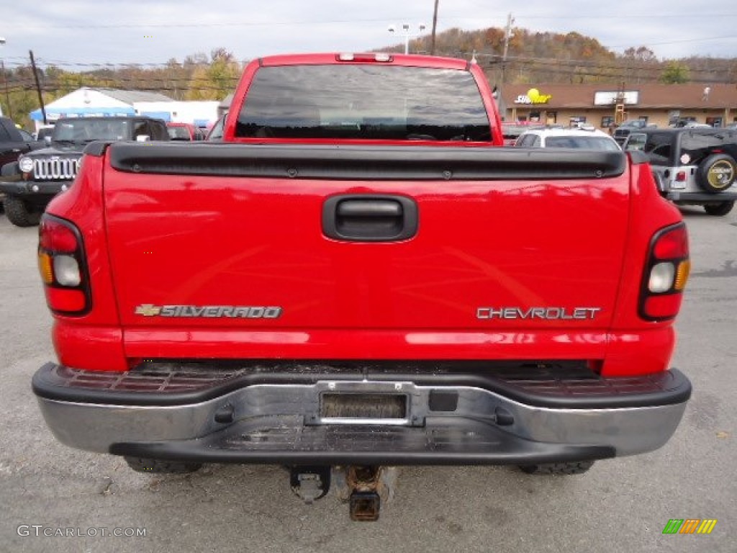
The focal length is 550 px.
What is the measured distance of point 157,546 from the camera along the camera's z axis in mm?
2357

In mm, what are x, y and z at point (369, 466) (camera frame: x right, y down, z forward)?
(4, 683, 1979)

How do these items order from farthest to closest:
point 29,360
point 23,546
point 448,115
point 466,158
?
point 29,360, point 448,115, point 23,546, point 466,158

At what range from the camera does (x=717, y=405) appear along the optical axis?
3654 millimetres

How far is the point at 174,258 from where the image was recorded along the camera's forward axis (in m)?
1.86

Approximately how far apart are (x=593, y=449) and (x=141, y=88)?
293ft

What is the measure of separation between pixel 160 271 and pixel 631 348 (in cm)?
168

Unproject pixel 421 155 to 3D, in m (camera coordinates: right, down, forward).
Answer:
(0.18, -0.40, 1.84)

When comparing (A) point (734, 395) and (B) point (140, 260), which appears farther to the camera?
(A) point (734, 395)

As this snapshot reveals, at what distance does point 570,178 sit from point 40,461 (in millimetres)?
2985

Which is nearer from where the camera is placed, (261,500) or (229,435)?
(229,435)

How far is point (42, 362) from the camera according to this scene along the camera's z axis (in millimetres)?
4203

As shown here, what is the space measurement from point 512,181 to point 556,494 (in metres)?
1.72

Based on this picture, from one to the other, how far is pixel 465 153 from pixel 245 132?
6.56ft

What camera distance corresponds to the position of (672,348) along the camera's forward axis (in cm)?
205

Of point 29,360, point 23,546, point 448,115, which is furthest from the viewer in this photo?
point 29,360

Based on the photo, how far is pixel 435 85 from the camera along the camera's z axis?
11.5 ft

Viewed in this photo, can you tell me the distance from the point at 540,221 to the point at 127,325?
1.48 metres

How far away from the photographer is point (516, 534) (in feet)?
8.07

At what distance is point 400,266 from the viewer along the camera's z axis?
1876 mm

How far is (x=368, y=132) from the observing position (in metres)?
3.38

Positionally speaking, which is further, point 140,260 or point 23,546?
point 23,546

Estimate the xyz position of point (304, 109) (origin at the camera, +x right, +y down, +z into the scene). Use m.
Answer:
(-0.39, -1.02, 3.37)
